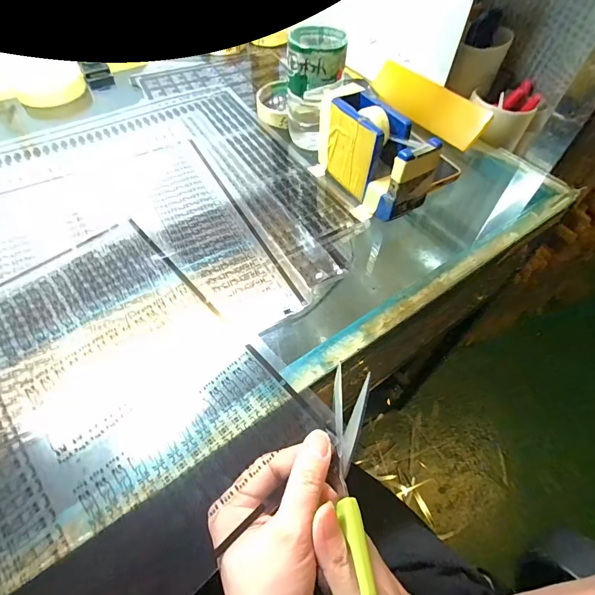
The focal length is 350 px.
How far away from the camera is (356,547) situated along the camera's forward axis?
19.2cm

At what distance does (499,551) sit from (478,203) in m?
0.825

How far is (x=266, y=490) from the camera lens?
0.708 ft

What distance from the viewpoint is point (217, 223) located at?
35.9 centimetres

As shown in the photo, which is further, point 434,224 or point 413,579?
point 434,224

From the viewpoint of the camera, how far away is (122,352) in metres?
0.274

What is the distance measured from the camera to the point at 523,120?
0.454 meters

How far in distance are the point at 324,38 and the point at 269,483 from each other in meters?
0.444

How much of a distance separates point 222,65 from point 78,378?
1.865ft

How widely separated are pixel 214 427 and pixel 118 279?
0.167 m

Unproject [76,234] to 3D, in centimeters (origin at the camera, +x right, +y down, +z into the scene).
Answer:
(-22.1, -6.3, 34.6)

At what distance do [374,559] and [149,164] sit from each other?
0.441 metres

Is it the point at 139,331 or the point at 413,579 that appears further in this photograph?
the point at 413,579

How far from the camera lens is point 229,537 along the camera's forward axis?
200mm

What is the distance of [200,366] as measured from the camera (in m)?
0.265

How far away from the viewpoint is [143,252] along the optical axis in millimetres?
331

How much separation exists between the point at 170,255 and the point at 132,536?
0.284m

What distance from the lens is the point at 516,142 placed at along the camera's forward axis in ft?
1.625

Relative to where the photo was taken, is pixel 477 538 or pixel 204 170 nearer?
pixel 204 170

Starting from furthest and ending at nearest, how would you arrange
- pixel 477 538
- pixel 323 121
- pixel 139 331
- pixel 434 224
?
pixel 477 538
pixel 434 224
pixel 323 121
pixel 139 331

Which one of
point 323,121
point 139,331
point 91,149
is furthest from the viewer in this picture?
point 91,149

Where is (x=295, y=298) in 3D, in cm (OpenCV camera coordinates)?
(-0.2, 0.1, 30.2)

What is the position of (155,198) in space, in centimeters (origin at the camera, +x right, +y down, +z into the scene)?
(-15.6, -10.9, 38.0)
